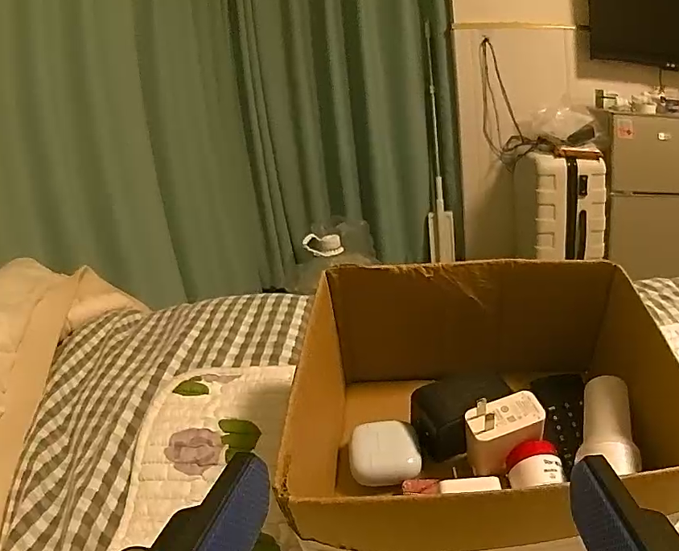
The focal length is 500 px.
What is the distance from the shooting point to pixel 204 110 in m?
1.723

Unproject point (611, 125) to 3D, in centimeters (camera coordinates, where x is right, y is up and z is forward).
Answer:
(92.4, 55.4, 149.6)

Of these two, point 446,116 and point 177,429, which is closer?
point 177,429

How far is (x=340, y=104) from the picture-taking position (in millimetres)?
2074

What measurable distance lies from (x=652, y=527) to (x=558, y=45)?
2127mm

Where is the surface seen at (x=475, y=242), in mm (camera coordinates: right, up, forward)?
(601, 153, 2146)

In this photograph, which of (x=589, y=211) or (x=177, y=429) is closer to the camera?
(x=177, y=429)

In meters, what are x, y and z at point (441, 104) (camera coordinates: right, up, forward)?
(0.410, 0.733, 1.992)

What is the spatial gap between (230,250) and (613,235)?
4.745 feet

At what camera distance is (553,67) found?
178.9 centimetres

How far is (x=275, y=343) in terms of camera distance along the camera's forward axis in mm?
465

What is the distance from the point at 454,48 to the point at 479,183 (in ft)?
1.960

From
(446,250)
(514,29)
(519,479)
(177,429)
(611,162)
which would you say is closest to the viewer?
(519,479)

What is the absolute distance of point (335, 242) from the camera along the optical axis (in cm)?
159.9

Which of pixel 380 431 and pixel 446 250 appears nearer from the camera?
pixel 380 431

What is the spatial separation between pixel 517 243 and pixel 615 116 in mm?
677

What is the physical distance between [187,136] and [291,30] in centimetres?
76.3

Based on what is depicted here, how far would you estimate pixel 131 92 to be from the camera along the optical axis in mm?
1282

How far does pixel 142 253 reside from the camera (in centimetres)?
133.9

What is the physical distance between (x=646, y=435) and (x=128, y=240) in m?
1.299

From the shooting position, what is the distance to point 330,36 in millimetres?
1966

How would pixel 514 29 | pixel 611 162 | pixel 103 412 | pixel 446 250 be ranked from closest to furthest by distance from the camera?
pixel 103 412 < pixel 611 162 < pixel 514 29 < pixel 446 250

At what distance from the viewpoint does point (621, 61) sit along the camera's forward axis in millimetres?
1659
